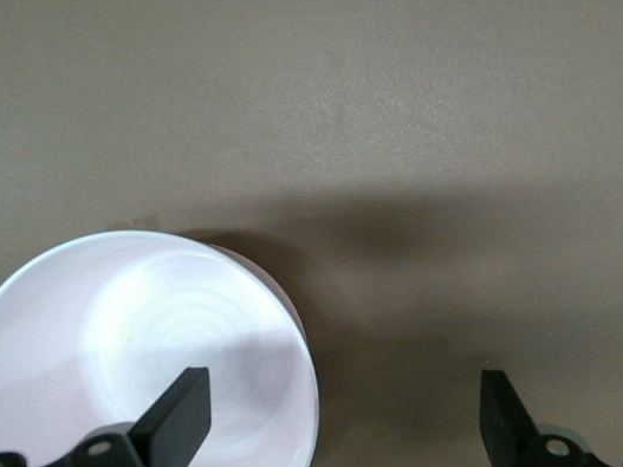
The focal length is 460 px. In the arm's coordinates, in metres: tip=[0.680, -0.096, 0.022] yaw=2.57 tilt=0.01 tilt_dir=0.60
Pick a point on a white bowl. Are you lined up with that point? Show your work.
White bowl: at (110, 312)
Where the gripper would land: (352, 343)
Error right in the image ≈ -0.102 m
Error up in the image ≈ 0.016 m
Image right, in the arm's axes = (cos(yaw), sin(yaw)) = (cos(2.57), sin(2.57)) = (-0.841, 0.541)
Image up, in the arm's axes = (-sin(yaw), cos(yaw)) = (-0.541, -0.841)
Move = error right × image right + error up × image up = -0.102 × (-0.841, 0.541) + 0.016 × (-0.541, -0.841) = (0.077, -0.069) m
Target = tip + move = (0.680, -0.096) + (0.077, -0.069) = (0.757, -0.165) m
Length of the move = √(0.077² + (-0.069)²) = 0.103 m
Lined up (within 0.02 m)? 0.103 ≥ 0.02, so no
